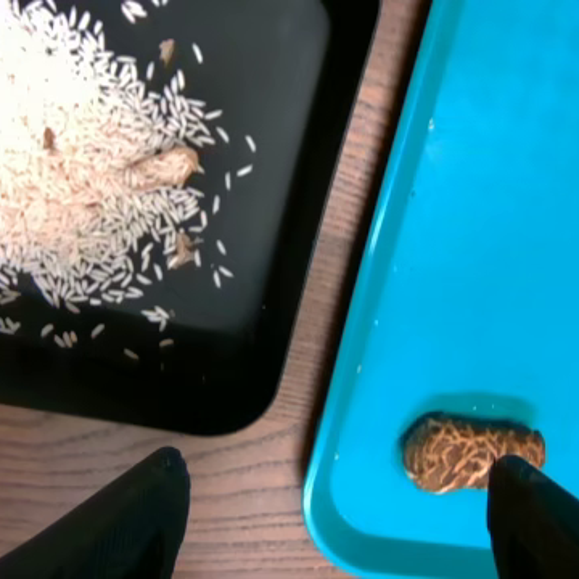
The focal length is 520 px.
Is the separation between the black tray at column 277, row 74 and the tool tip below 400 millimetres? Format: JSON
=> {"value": true}
